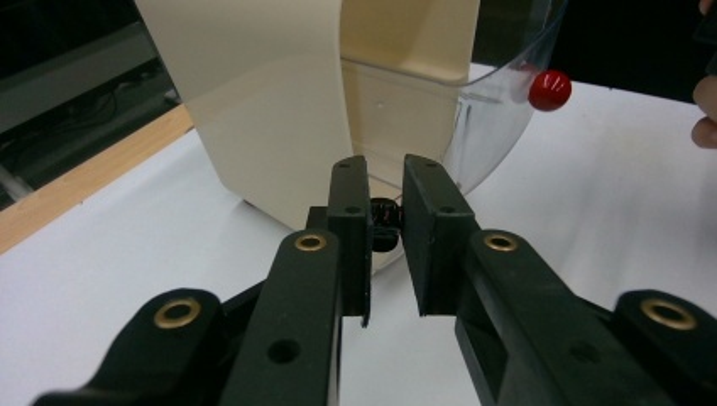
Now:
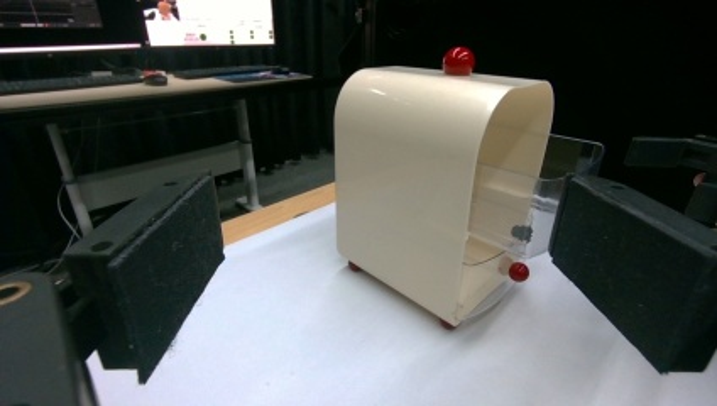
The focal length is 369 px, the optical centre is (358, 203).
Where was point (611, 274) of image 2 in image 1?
on the gripper
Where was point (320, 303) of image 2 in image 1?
[210, 260]
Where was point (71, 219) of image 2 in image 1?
out of view
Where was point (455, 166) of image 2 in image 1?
[314, 69]
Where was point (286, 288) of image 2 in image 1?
[168, 245]
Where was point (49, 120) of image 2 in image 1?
out of view
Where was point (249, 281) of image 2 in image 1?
[120, 244]
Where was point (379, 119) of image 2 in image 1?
out of view
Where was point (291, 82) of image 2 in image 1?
out of view
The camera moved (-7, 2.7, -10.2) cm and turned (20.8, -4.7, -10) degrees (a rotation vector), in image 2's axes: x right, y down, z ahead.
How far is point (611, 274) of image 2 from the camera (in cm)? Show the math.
In image 1: it moves with the camera, so can't triangulate
Estimated depth ≈ 8.3 cm
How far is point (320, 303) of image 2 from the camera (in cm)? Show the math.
In image 1: (210, 260)
Lens distortion: small
With the camera's turn undone = (210, 260) rotated by (-20.8, 4.7, 10) degrees = (209, 379)
Parallax in x = 209 - 320 = -111 px
Pixels from centre = 209 - 358 = -149 px
Depth = (focal length * move right - pixels from centre * move ahead) / parallax = (369 * (-7) - (-149) * (-10.2)) / (-111) = (-2583 - 1519.8) / (-111) = -4102.8 / (-111) = 37.0 cm
